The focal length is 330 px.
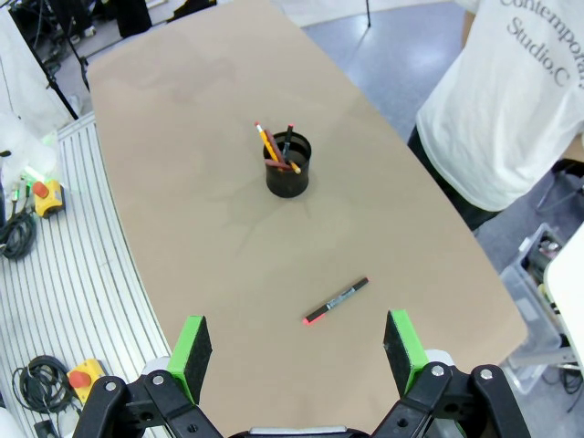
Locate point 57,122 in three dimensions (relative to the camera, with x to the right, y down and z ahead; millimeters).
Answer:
(-960, -427, 1066)

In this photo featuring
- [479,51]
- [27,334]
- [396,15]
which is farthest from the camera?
[396,15]

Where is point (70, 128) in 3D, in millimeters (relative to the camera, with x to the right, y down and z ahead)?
(-717, -320, 872)

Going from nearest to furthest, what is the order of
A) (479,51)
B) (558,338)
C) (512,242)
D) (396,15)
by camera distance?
(479,51) < (558,338) < (512,242) < (396,15)

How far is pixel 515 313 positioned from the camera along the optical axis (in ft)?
1.771

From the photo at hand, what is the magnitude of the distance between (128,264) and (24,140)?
0.466 meters

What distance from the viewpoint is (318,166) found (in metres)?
0.651

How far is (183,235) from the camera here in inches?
23.50

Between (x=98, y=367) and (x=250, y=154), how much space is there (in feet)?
1.860

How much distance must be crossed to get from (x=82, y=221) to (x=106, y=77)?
0.407 meters

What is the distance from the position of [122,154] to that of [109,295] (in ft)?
1.073

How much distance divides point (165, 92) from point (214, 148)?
0.232 metres

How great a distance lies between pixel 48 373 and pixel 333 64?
104.0 centimetres

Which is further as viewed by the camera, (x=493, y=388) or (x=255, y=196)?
(x=255, y=196)

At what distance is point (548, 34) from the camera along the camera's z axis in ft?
1.180

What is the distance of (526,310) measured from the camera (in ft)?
4.461

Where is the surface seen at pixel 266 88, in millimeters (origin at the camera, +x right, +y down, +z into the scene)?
(-59, -323, 729)

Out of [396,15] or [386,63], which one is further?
[396,15]

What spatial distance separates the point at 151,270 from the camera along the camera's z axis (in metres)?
0.572

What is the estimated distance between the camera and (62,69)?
6.935 ft

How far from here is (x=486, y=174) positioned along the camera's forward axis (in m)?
0.654

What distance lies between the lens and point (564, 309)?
1.752ft

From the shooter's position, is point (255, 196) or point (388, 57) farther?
point (388, 57)
